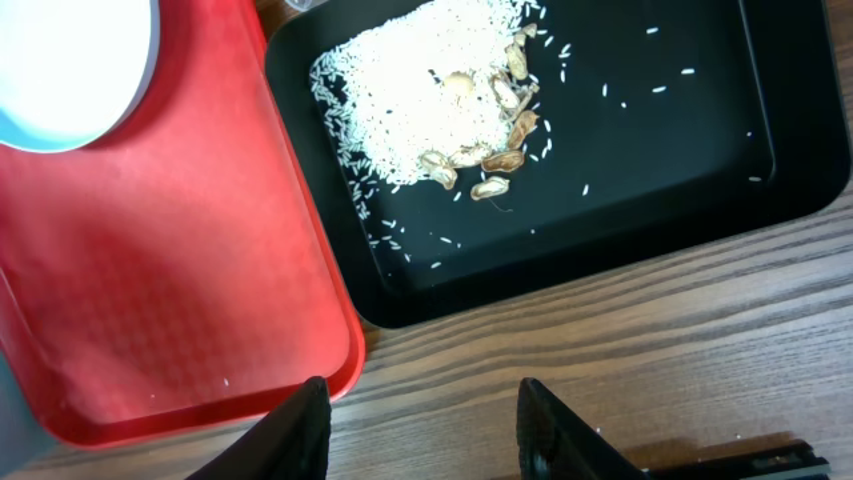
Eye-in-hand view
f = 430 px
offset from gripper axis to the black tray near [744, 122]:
18.3 centimeters right / 3.0 centimeters up
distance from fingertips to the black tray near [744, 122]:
25.8 centimeters
